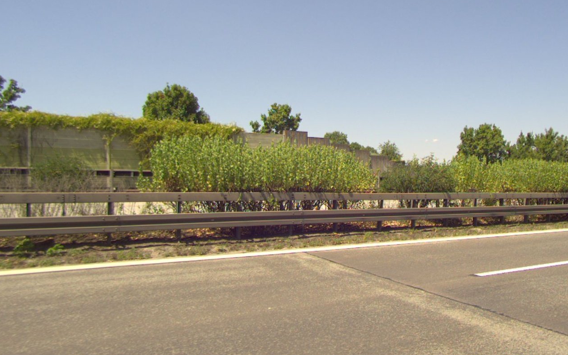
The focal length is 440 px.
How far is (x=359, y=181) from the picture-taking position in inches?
472

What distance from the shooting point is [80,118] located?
1075 inches

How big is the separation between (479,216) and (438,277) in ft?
29.1

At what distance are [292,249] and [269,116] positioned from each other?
30.0m

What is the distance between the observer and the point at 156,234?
966cm

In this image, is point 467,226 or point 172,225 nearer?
point 172,225

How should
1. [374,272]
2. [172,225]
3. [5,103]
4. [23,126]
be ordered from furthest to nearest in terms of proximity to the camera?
[5,103]
[23,126]
[172,225]
[374,272]

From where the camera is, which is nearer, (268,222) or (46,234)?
(46,234)

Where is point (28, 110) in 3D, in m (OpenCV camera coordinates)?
(-14.45, -3.68, 26.49)

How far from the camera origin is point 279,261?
27.0 feet

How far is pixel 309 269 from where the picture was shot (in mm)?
7552

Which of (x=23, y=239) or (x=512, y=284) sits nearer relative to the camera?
(x=512, y=284)

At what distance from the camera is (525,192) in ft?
48.3

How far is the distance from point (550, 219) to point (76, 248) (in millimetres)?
15442

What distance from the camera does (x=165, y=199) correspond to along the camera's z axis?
9.22 metres

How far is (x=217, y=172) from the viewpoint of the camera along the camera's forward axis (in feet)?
32.8

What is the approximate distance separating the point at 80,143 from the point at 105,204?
67.1 ft

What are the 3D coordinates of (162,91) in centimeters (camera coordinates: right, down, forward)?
(-886, -604, 3324)

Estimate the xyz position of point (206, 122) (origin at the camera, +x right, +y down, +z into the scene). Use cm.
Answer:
(-580, -399, 3415)

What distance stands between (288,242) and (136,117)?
21.8 metres

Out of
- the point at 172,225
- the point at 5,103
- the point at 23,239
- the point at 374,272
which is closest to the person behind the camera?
the point at 374,272

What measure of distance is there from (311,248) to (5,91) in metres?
30.0

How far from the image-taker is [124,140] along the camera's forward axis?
28.3 m
